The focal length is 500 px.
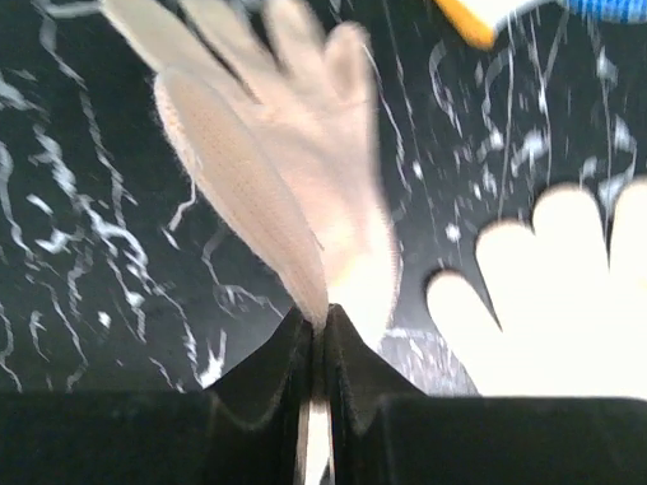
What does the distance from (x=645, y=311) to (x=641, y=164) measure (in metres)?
0.074

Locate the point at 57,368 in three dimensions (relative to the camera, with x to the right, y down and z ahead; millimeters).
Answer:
(-148, 70, 274)

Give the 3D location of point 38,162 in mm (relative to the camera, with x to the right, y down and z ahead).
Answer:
(-143, -40, 249)

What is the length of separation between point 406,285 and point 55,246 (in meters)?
0.184

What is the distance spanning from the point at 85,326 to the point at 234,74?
0.156m

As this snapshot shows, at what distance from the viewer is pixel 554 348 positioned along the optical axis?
25.5 centimetres

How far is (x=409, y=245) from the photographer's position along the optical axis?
9.95 inches

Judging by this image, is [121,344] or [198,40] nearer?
[198,40]

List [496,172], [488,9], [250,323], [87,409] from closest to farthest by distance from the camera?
[87,409]
[488,9]
[496,172]
[250,323]

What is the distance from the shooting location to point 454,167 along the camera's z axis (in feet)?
0.799

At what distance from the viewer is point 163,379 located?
27.4 centimetres

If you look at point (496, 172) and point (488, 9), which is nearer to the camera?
point (488, 9)

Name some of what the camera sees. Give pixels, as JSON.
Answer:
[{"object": "cream glove", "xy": [266, 157]}]

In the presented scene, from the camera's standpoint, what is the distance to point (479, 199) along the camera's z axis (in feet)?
0.809

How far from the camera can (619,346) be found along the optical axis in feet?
0.838

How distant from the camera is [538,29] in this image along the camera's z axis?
0.229m

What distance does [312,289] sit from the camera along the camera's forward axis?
14.8cm

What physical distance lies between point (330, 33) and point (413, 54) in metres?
0.040
